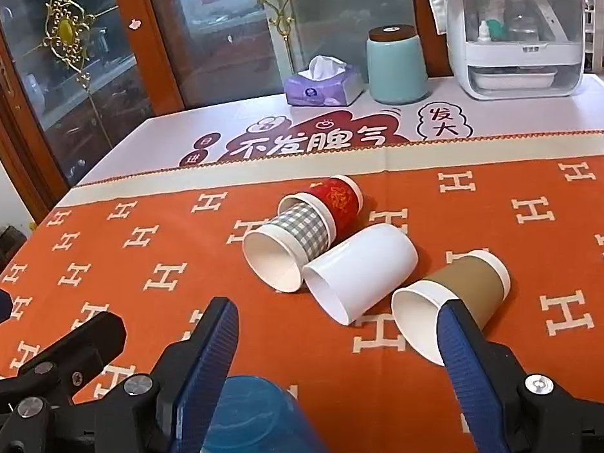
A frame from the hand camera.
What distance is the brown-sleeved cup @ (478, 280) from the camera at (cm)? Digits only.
28.9
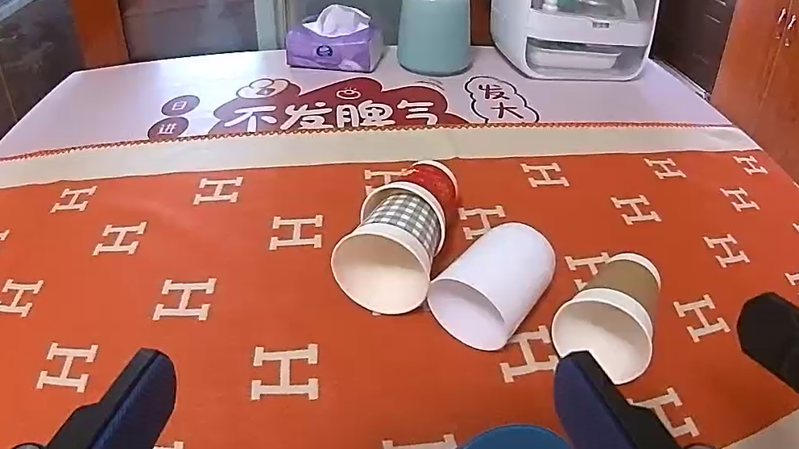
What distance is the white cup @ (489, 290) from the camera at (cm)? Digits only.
31.0
